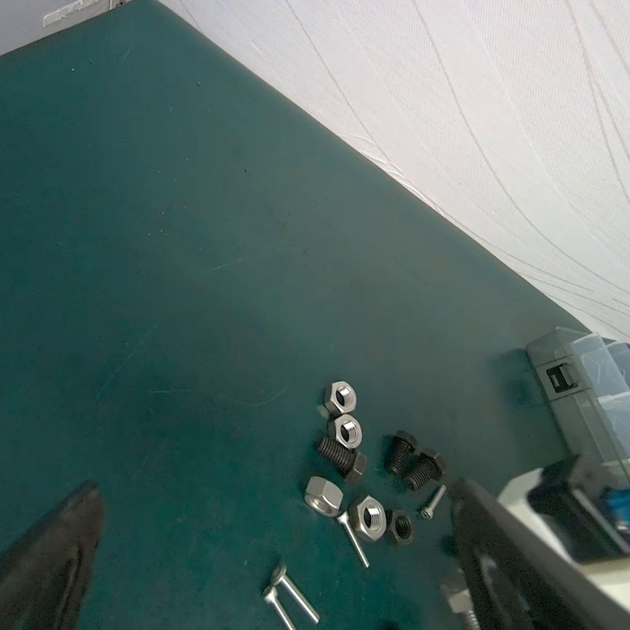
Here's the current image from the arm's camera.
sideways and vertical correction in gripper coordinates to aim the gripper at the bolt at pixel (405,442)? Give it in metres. right 0.110 metres and down 0.136 metres
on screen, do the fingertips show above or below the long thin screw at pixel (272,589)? above
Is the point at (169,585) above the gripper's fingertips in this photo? no
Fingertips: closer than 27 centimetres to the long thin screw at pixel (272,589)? yes
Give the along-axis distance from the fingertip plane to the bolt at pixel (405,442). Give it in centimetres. ~14.9 centimetres
